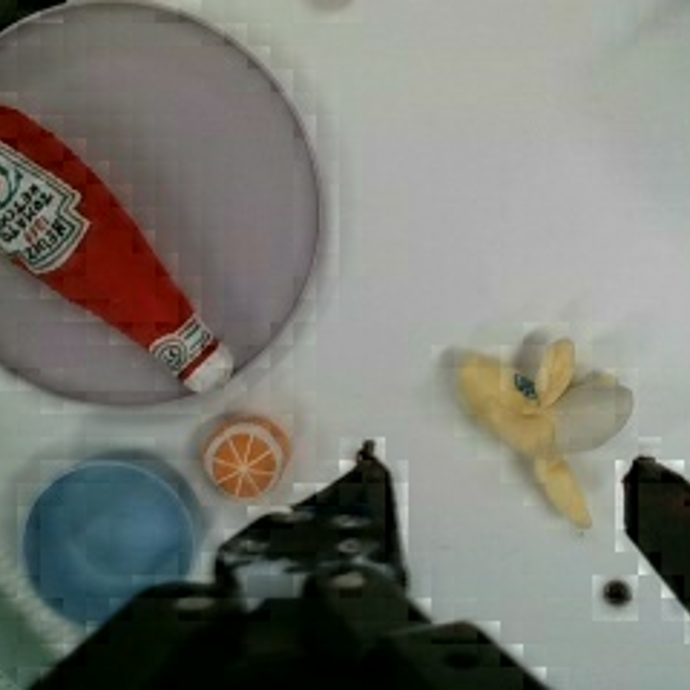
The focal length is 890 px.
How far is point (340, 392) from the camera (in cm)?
57.7
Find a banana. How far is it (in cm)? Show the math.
Pixel: (539, 412)
Edges: (511, 448), (594, 372)
Apparent size = sqrt((594 - 511)^2 + (448 - 372)^2) = 113 px
Physical size ≈ 7.4 cm
Depth = focal length * physical size / apparent size = 890 * 7.4 / 113 = 58.3 cm
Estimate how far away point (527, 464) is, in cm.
57.9
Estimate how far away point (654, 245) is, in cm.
58.0
